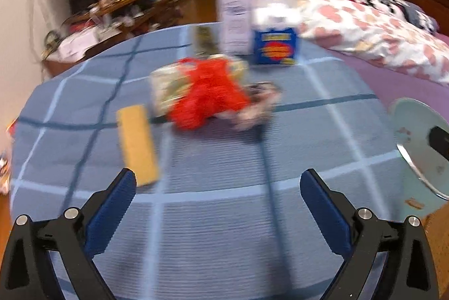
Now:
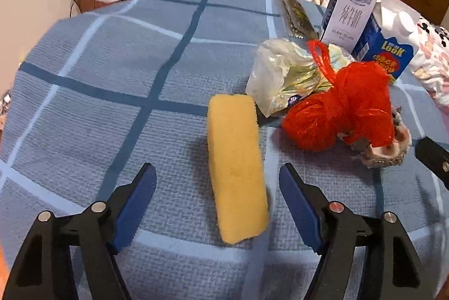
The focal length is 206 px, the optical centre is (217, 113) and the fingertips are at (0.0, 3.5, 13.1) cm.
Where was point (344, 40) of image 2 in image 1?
[238, 46]
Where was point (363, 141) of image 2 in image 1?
[228, 113]
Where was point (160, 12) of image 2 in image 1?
[103, 66]
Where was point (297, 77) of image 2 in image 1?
[182, 85]
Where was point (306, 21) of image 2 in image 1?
[208, 42]
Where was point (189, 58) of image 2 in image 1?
[122, 94]
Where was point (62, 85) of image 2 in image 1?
[46, 127]
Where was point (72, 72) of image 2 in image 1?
[52, 118]
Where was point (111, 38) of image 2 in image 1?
[72, 92]
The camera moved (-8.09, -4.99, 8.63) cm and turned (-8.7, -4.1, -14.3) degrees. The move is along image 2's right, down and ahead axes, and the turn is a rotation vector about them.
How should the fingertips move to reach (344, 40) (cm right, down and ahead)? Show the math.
Same point in image 1: (238, 46)
Lens distortion: too large to triangulate
Depth ≈ 23.8 cm
Right of the camera ≈ 17.9 cm
Down from the camera ≈ -10.3 cm
From the fingertips = (right, down, depth) - fingertips = (17.9, -10.3, 23.8) - (0.0, 3.5, 13.1) = (17.9, -13.8, 10.7) cm
Between the fingers? no
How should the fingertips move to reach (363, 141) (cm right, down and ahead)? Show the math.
Same point in image 1: (228, 113)
Lens distortion: too large to triangulate
Depth ≈ 13.6 cm
Right of the camera ≈ 11.9 cm
Down from the camera ≈ 2.3 cm
From the fingertips = (right, down, depth) - fingertips = (11.9, 2.3, 13.6) - (0.0, 3.5, 13.1) = (11.9, -1.2, 0.5) cm
Between the fingers? no
